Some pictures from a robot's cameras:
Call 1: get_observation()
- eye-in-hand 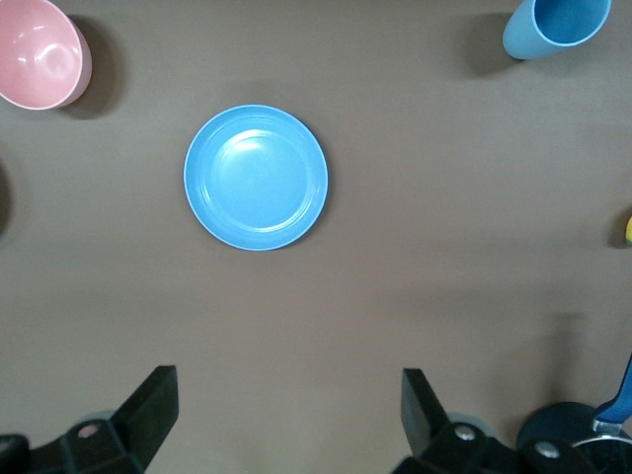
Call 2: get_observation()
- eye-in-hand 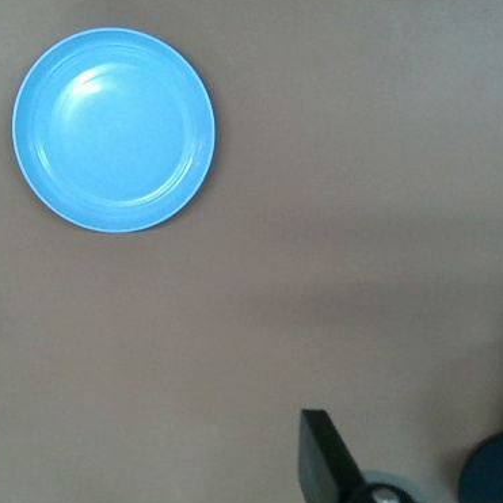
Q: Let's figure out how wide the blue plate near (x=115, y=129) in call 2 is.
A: 20.2 centimeters
